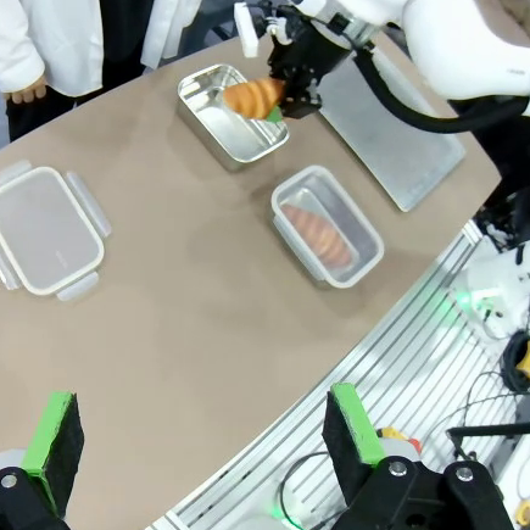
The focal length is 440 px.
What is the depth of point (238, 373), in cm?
63.7
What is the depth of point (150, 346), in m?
0.62
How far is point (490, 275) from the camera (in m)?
0.88
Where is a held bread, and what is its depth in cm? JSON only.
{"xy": [251, 98], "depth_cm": 56.5}
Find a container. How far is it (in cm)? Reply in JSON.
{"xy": [229, 127], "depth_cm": 74.5}
